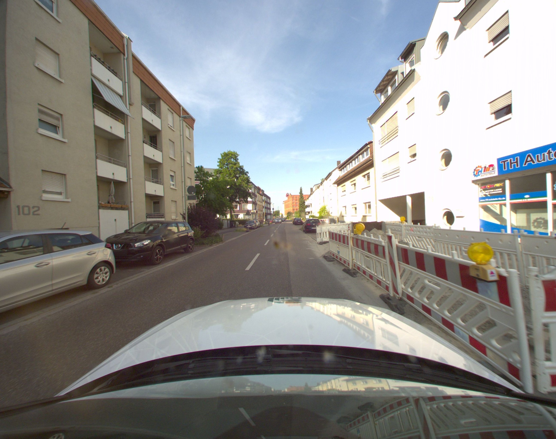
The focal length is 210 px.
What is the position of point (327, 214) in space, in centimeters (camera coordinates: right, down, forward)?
(904, -74, 4088)

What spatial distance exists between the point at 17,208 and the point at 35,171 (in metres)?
1.65

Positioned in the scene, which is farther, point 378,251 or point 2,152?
point 2,152

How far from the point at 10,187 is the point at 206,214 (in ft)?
27.5

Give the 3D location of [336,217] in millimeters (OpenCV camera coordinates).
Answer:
(9869, -105, 37709)

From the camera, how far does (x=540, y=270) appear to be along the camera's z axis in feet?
5.65

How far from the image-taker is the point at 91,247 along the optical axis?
492cm

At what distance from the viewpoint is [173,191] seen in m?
19.2

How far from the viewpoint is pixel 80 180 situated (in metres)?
10.4

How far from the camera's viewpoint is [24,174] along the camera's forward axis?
8213mm

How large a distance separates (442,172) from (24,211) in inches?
714

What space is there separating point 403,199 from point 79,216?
21769 mm

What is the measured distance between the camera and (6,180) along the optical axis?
25.5 ft

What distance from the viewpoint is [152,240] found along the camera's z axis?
24.3 feet

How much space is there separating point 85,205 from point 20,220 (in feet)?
8.99

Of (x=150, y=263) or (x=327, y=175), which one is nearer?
(x=150, y=263)

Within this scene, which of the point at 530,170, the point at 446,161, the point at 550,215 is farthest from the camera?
the point at 446,161

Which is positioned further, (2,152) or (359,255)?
(2,152)

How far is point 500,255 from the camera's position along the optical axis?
4.01 meters

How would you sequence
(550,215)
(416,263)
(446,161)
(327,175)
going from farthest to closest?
(327,175)
(446,161)
(550,215)
(416,263)

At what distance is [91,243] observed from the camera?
5.00 m

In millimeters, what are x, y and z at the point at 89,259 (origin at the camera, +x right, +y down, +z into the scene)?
(-4433, 949, 4804)

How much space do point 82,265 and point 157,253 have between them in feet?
10.3
